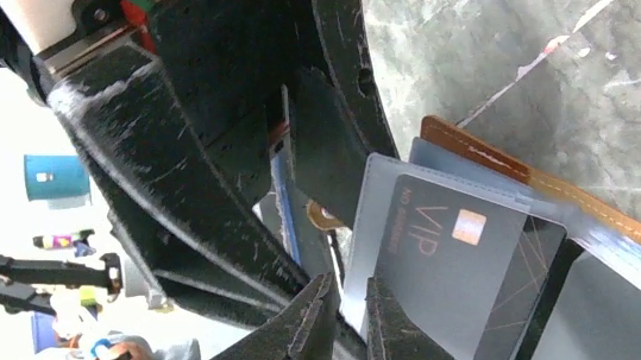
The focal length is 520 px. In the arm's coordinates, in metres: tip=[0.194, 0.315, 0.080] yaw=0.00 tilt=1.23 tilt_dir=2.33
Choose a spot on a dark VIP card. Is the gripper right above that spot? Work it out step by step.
Dark VIP card: at (460, 278)
Where the gripper would land: (523, 265)
Offset right in the image: about -0.002 m
Offset up in the image: about -0.003 m
Image right, in the arm's axes = (cos(yaw), sin(yaw)) = (cos(0.00), sin(0.00)) = (1.000, 0.000)
Image up, in the arm's axes = (-sin(yaw), cos(yaw)) = (0.000, 1.000)
Move = offset right * image right + offset up * image up = -0.002 * (1.000, 0.000) + (-0.003) * (0.000, 1.000) = (-0.002, -0.003) m
Target = tip + move = (0.194, 0.315) + (-0.002, -0.003) = (0.192, 0.312) m
Length of the move = sqrt((-0.002)^2 + (-0.003)^2) = 0.004 m
Lined up (within 0.02 m)? 0.004 < 0.02, so yes
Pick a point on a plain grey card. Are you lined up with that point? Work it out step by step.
Plain grey card: at (627, 338)
Where the gripper would land: (523, 265)
Offset right in the image: about 0.048 m
Offset up in the image: about -0.010 m
Image right, in the arm's axes = (cos(yaw), sin(yaw)) = (cos(0.00), sin(0.00)) = (1.000, 0.000)
Image up, in the arm's axes = (-sin(yaw), cos(yaw)) = (0.000, 1.000)
Move = offset right * image right + offset up * image up = 0.048 * (1.000, 0.000) + (-0.010) * (0.000, 1.000) = (0.048, -0.010) m
Target = tip + move = (0.194, 0.315) + (0.048, -0.010) = (0.242, 0.305) m
Length of the move = sqrt(0.048^2 + (-0.010)^2) = 0.049 m
Lined up (within 0.02 m)? 0.049 >= 0.02, so no
